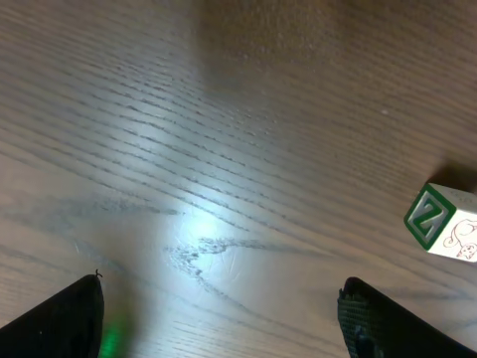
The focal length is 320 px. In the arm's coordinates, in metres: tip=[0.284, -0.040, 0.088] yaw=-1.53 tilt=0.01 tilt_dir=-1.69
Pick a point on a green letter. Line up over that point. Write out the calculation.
Green letter: at (455, 221)
Where the gripper would land: (218, 160)
Error right in the picture ≈ 0.123 m
Error up in the picture ≈ -0.019 m
Picture right, in the arm's axes = (cos(yaw), sin(yaw)) = (cos(-1.53), sin(-1.53)) = (0.041, -0.999)
Picture up, in the arm's axes = (-sin(yaw), cos(yaw)) = (0.999, 0.041)
Move = error right × picture right + error up × picture up = 0.123 × (0.041, -0.999) + (-0.019) × (0.999, 0.041) = (-0.014, -0.124) m
Goal = tip + move = (0.284, -0.040) + (-0.014, -0.124) = (0.270, -0.164) m
Length of the move = √((-0.014)² + (-0.124)²) = 0.125 m
Lined up already (within 0.02 m)? 0.125 ≥ 0.02, so no
